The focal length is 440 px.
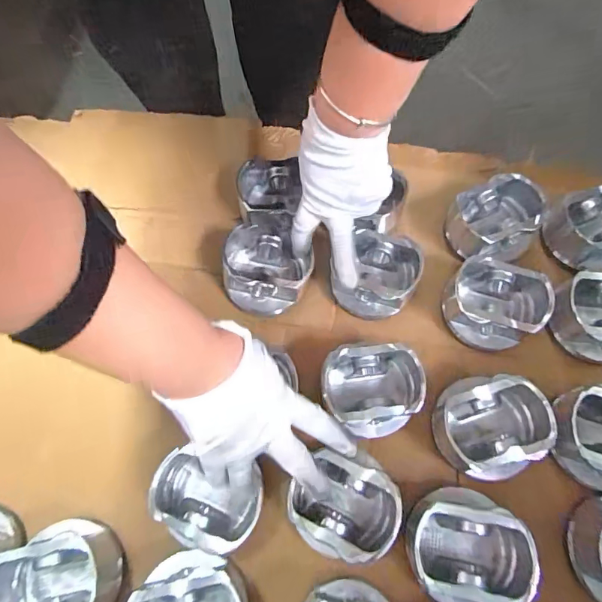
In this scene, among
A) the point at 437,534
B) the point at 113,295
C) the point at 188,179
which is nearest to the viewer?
the point at 113,295

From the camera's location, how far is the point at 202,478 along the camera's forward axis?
1.374 feet

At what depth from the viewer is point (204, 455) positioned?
33.0cm

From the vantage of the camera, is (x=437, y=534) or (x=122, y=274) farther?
(x=437, y=534)

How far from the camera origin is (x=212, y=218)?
21.28 inches

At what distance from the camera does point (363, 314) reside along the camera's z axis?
49.4 centimetres

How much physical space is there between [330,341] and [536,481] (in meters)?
0.259

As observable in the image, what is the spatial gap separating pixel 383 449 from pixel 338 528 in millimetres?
96

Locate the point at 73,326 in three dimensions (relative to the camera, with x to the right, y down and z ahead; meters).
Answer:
(-0.122, 0.013, 0.234)

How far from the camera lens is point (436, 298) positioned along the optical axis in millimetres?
493

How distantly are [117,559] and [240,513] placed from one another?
0.386 ft

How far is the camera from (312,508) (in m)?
0.382

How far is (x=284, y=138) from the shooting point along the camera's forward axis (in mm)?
593

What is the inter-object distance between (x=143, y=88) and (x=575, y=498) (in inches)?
28.46

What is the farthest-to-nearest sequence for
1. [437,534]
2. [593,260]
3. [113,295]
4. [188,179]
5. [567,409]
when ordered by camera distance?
1. [188,179]
2. [593,260]
3. [567,409]
4. [437,534]
5. [113,295]

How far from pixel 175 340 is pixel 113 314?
40 mm

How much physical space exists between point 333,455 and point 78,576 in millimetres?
259

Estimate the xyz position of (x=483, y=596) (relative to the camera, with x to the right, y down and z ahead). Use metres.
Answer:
(0.145, 0.234, 0.346)

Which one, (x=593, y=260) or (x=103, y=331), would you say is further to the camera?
(x=593, y=260)

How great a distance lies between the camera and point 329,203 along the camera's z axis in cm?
40.2

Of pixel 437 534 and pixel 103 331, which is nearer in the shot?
pixel 103 331

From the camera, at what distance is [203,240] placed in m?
0.528

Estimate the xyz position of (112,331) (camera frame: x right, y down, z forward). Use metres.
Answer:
(-0.100, 0.016, 0.231)
